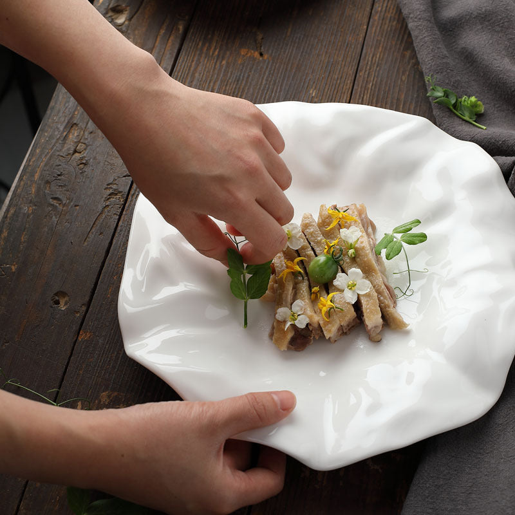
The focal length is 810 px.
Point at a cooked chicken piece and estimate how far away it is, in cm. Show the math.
Pixel: (346, 266)
Edges: (320, 205), (380, 340)
Size in pixels = √((380 − 320)² + (340 − 205)²) = 148 px
Physical size ≈ 10.4 cm
Depth = focal length × physical size / size in pixels = 810 × 10.4 / 148 = 56.9 cm
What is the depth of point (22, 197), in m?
0.685
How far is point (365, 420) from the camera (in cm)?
55.0
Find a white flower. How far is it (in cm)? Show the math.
Pixel: (352, 284)
Edges: (334, 279), (369, 289)
Size in pixels = √((369 − 334)² + (289 − 279)²) = 36 px
Physical size ≈ 2.6 cm
Depth = focal length × physical size / size in pixels = 810 × 2.6 / 36 = 58.5 cm
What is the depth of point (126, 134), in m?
0.527
